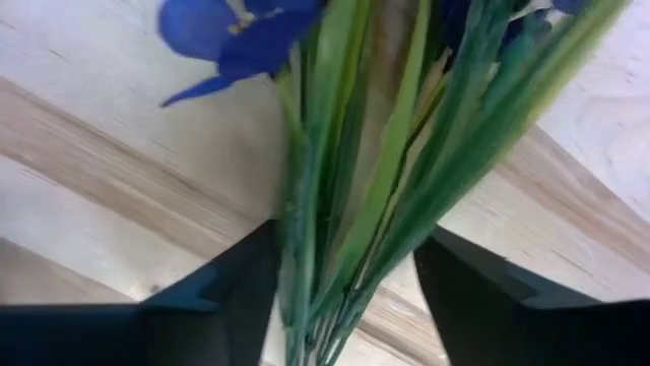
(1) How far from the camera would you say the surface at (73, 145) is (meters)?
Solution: 0.094m.
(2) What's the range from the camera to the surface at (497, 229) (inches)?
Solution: 4.2in.
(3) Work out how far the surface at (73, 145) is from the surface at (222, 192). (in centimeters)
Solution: 4.4cm.
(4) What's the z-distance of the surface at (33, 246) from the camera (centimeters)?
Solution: 10.9cm.
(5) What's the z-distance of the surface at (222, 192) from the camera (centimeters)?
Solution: 10.1cm.
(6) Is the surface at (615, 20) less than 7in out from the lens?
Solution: Yes.
